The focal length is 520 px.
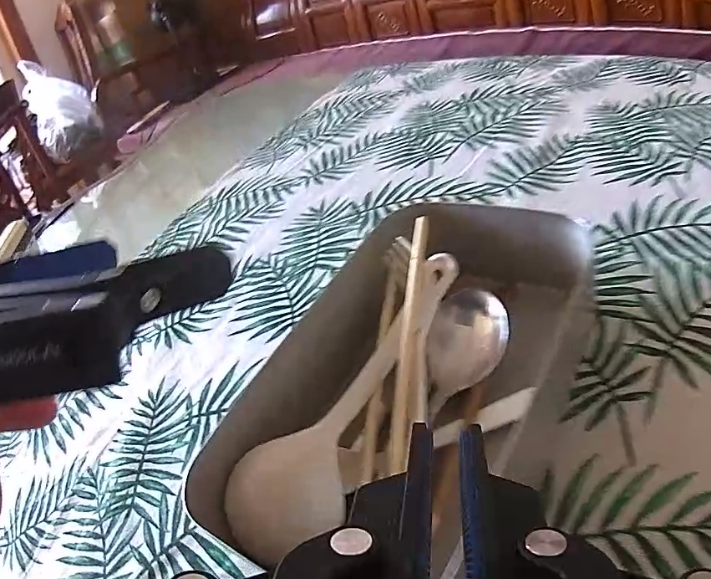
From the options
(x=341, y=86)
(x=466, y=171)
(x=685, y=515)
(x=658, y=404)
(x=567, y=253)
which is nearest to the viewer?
(x=685, y=515)

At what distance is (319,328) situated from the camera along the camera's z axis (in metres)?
0.256

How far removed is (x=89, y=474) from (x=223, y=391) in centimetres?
11.5

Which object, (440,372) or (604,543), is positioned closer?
(604,543)

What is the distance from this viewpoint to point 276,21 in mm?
1614

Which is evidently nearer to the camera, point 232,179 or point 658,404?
point 658,404

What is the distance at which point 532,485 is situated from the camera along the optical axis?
0.190 meters

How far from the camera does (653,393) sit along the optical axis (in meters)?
0.207

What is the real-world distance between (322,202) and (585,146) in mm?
230

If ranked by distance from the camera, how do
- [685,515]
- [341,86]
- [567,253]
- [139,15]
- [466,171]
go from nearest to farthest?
[685,515]
[567,253]
[466,171]
[341,86]
[139,15]

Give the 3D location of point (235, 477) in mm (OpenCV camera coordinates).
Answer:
(-55, 81, 213)

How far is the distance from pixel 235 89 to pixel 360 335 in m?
1.409

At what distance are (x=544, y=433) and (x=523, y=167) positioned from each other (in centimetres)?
25.4

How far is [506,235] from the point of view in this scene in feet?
0.883

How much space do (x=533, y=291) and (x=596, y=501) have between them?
131mm

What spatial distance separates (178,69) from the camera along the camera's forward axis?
1699mm

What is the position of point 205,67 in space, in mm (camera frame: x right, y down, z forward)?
(-601, -843, 1793)

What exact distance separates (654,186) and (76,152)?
183.7 cm

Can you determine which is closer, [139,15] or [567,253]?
[567,253]

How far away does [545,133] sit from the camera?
42.2 cm

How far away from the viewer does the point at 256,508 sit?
0.204 metres

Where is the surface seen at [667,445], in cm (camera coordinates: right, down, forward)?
(13.3, 6.8, 18.5)

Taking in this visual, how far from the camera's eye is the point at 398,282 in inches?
11.25
